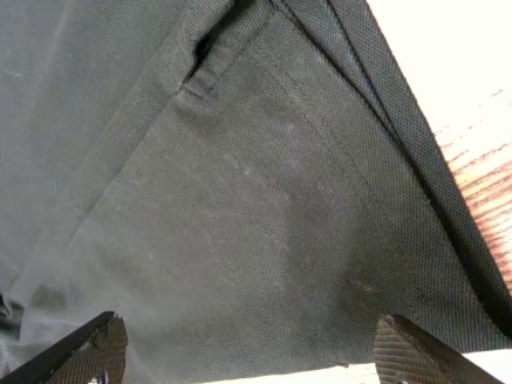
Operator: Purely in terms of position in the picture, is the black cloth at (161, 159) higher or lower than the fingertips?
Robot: Higher.
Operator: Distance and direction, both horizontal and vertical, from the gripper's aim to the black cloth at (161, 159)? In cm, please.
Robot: Left by 4.3 cm, up by 1.1 cm.
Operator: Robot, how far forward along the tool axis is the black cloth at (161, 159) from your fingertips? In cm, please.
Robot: Approximately 9.9 cm.
